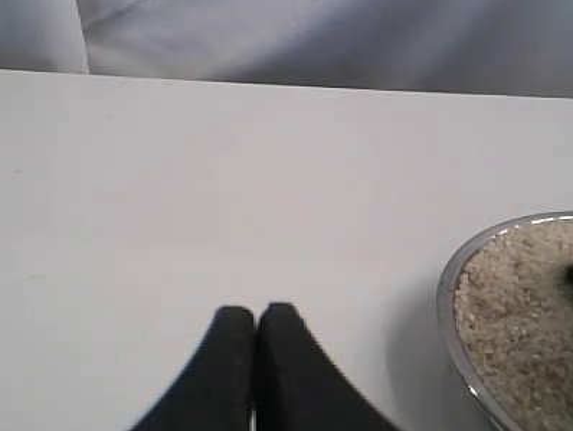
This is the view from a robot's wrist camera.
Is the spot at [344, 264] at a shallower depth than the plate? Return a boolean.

false

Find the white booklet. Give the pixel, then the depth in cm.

not found

